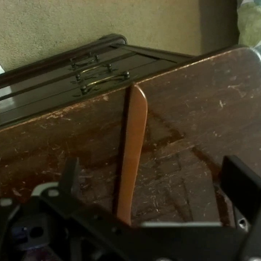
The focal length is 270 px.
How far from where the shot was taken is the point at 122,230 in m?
0.09

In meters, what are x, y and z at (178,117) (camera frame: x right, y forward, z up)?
(0.055, 0.319, 0.015)

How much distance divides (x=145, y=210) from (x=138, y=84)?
17.1cm

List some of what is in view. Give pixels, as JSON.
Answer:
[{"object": "slim reddish-brown wooden hanger", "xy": [134, 145]}]

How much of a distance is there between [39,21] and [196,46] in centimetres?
62.8

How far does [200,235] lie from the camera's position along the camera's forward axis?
94 mm

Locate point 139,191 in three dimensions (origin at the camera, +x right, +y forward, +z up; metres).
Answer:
(0.011, 0.343, -0.078)

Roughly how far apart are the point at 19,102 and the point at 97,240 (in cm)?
43.1

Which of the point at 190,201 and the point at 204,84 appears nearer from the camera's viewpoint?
the point at 204,84

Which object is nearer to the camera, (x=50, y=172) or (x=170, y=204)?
(x=50, y=172)

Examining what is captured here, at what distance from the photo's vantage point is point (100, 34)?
1.01 metres

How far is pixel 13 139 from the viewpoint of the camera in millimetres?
277

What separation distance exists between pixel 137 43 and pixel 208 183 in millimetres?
812

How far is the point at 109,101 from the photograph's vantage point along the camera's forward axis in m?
0.29

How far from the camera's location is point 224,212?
1.287 ft

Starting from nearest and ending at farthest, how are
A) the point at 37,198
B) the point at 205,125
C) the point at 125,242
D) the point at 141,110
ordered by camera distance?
the point at 125,242 < the point at 37,198 < the point at 141,110 < the point at 205,125

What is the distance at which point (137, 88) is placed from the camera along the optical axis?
11.26 inches

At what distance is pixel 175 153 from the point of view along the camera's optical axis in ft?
1.10
